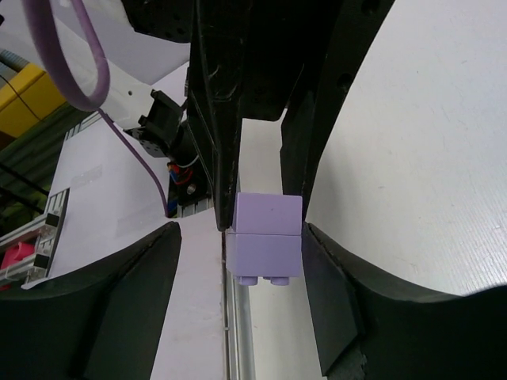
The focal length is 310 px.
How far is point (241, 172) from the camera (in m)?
0.52
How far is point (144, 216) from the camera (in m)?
0.61
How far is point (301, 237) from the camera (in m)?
0.15
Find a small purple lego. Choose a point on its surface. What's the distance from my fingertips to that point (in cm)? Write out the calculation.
Where the fingertips would meet: pixel (240, 229), depth ~ 14.9 cm
Small purple lego: pixel (263, 241), depth ~ 14.4 cm
Forward = object depth - fingertip depth = 14.4 - 14.9 = -0.5 cm
Right of the fingertips ~ 1.1 cm
Down from the fingertips ~ 0.5 cm
Total distance = sqrt(forward**2 + right**2 + down**2) = sqrt((-0.5)**2 + 1.1**2 + 0.5**2) = 1.3 cm
